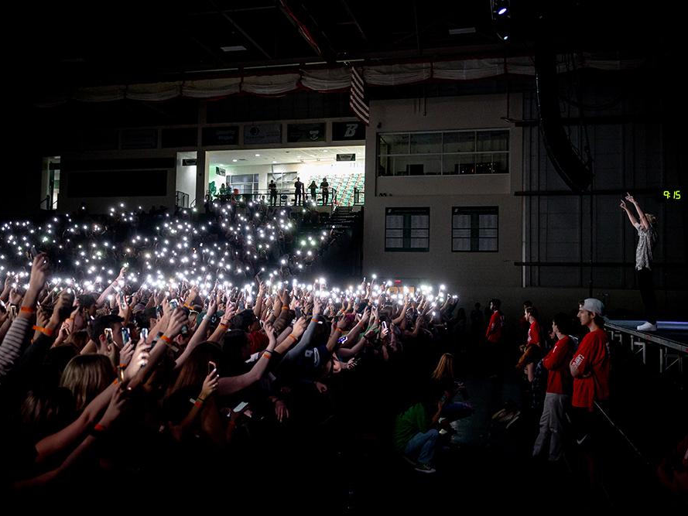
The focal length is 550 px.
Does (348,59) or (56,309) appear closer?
(56,309)

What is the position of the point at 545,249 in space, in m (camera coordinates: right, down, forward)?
(8.00, -0.34, 22.12)

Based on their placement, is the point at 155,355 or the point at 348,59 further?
the point at 348,59

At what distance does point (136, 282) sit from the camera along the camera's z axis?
14.9 meters

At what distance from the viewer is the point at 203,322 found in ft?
13.0

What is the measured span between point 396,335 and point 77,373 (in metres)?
5.57

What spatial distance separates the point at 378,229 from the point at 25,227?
1479 centimetres

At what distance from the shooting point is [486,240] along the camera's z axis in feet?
75.1

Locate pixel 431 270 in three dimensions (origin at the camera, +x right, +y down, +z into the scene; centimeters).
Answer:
(363, 51, 2309)

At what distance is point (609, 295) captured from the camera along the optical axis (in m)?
21.1

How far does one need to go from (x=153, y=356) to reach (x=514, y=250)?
21.2m

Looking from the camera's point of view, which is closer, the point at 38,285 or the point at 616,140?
the point at 38,285

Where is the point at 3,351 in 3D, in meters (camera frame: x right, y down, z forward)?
(-1.63, 0.45, 2.62)

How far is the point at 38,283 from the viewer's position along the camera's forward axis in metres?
2.84

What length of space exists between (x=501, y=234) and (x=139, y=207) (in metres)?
17.7

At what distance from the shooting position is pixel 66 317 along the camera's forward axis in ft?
10.9

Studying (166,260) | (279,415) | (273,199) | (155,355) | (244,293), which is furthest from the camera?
(273,199)

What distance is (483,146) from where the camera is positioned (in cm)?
2343

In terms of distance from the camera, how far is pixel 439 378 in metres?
6.78

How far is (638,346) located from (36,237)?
20.1 metres

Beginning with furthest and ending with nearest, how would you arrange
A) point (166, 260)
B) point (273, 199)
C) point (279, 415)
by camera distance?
1. point (273, 199)
2. point (166, 260)
3. point (279, 415)

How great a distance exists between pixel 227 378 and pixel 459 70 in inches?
780

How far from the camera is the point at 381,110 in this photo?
2421 cm
